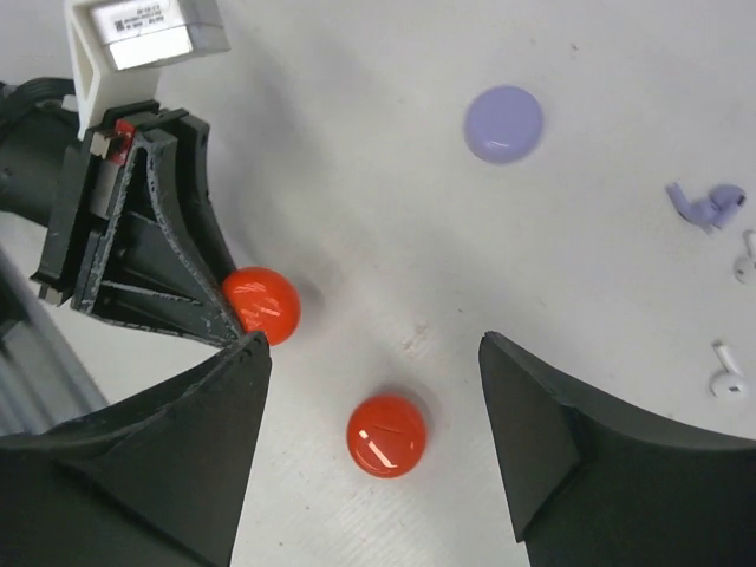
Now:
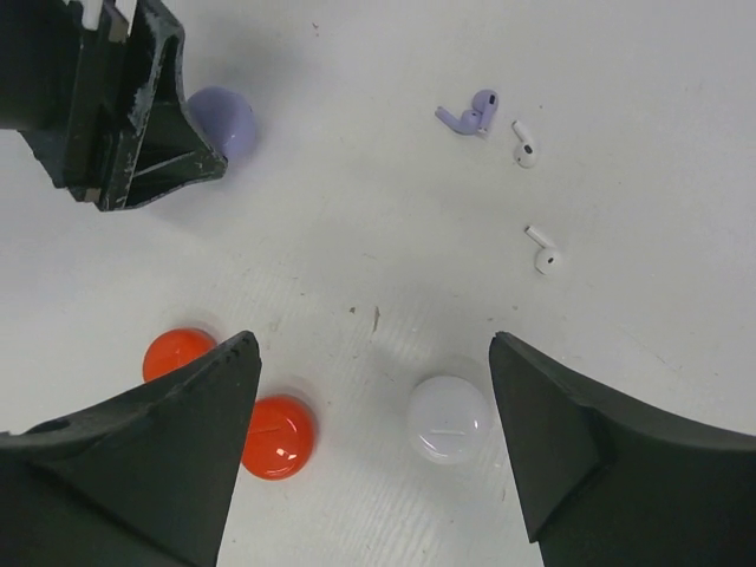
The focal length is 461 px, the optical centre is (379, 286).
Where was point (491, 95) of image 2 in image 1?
[741, 195]
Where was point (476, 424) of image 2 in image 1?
hidden
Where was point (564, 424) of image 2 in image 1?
on the gripper
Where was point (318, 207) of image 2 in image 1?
[508, 232]
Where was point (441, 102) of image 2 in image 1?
[679, 178]
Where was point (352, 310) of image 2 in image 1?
hidden
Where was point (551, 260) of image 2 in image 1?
[734, 389]
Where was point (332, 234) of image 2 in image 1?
[512, 265]
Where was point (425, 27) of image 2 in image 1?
[693, 93]
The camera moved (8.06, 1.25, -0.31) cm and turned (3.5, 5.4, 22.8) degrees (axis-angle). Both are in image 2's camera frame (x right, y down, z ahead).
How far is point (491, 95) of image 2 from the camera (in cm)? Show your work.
Match in image 1: (741, 195)
Lens distortion: small
With the camera's turn undone = (741, 195) rotated by (-3.5, -5.4, -22.8) degrees = (619, 114)
Parallax in x = 619 − 491 = 128 px
Pixels from centre = 619 − 379 = 240 px
Depth = (focal length × move right − pixels from centre × move ahead) / parallax = (461 × 8.06 − 240 × (-0.31)) / 128 = (3715.66 − (-74.4)) / 128 = 3790.06 / 128 = 29.6 cm
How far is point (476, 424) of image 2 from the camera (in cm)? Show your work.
Match in image 1: hidden, so can't triangulate
Depth by eye ≈ 25.6 cm
